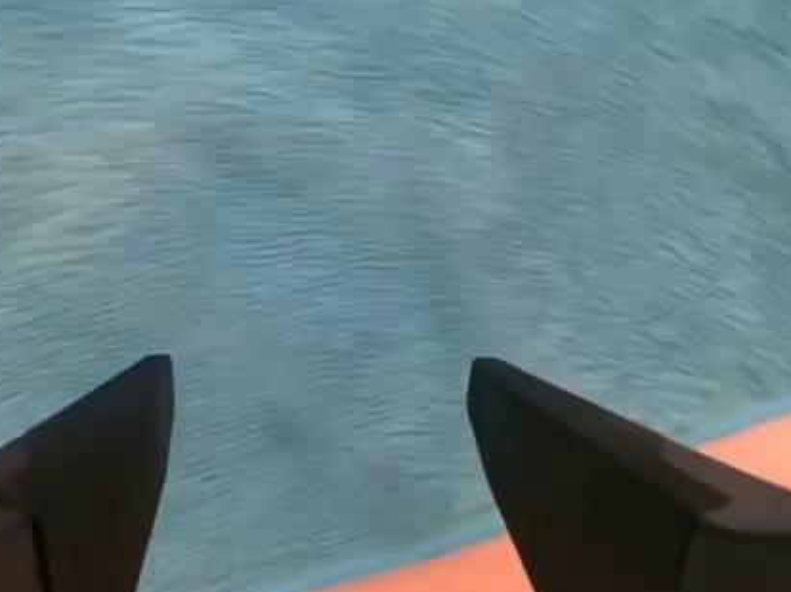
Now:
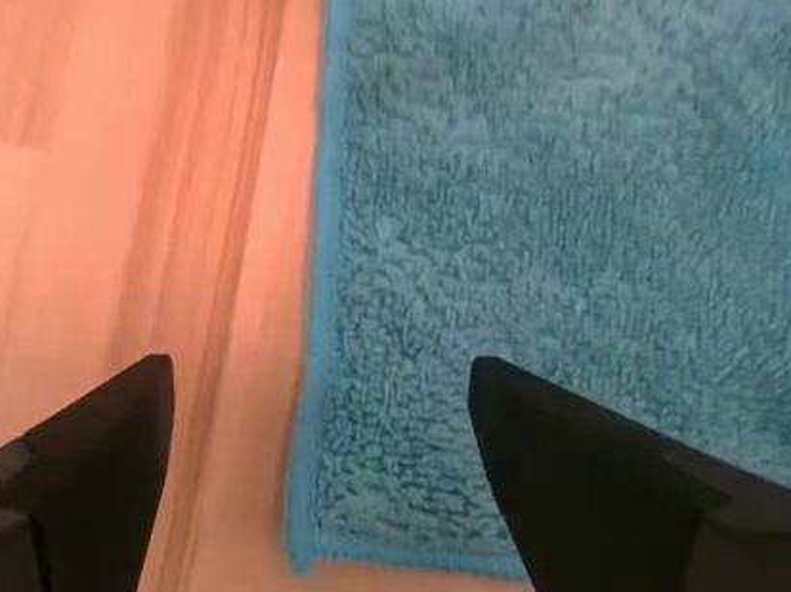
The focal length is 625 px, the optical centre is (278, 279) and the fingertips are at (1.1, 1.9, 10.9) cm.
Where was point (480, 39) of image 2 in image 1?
out of view
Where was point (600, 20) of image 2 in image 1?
[43, 166]
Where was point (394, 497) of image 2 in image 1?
out of view
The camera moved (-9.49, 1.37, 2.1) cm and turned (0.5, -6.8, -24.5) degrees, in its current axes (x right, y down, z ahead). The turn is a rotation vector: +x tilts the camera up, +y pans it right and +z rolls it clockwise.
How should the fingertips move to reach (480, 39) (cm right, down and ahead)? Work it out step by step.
In image 1: out of view, so can't triangulate
Depth by eye ≈ 13.6 cm
Right of the camera = (x − centre x) × depth / focal length = (480 − 278) × 13.6 / 625 = 4.4 cm
Down from the camera = (y − centre y) × depth / focal length = (39 − 279) × 13.6 / 625 = -5.2 cm
Offset = (right, down, depth) − fingertips = (4.4, -5.2, 13.6) − (1.1, 1.9, 10.9) = (3.3, -7.1, 2.7) cm
Between the fingers? no
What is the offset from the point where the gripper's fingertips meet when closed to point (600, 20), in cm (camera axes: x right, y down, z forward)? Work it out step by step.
In image 1: (43, 166)
Lens distortion: small
Corrected for the turn = (43, 166) rotated by (-0.5, 6.8, 24.5) degrees = (186, 106)
Parallax in x = 186 − 600 = -414 px
Pixels from centre = 186 − 278 = -92 px
Depth = (focal length × move right − pixels from centre × move ahead) / parallax = (625 × (-9.49) − (-92) × 2.1) / (-414) = (-5931.25 − (-193.2)) / (-414) = -5738.05 / (-414) = 13.9 cm
Right of the camera = (x − centre x) × depth / focal length = (600 − 278) × 13.9 / 625 = 7.2 cm
Down from the camera = (y − centre y) × depth / focal length = (20 − 279) × 13.9 / 625 = -5.8 cm
Offset = (right, down, depth) − fingertips = (7.2, -5.8, 13.9) − (1.1, 1.9, 10.9) = (6.1, -7.7, 3.0) cm
Between the fingers? no
